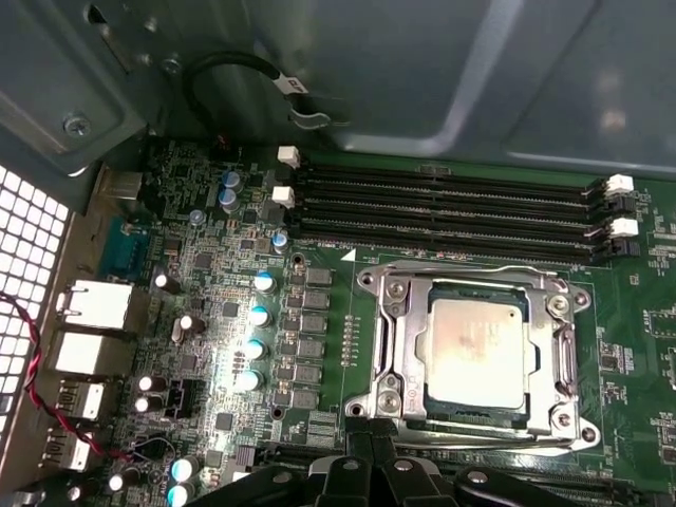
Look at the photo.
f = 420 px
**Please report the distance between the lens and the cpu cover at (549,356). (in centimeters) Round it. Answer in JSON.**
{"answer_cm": 17}

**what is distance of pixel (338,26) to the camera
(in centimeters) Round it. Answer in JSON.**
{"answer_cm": 14}

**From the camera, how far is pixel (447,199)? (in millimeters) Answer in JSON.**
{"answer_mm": 193}

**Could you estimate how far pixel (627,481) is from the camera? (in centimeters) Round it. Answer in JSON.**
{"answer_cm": 16}

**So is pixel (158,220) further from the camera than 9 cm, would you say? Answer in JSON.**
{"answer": true}

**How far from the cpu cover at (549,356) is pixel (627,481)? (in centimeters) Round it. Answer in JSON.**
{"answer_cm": 6}

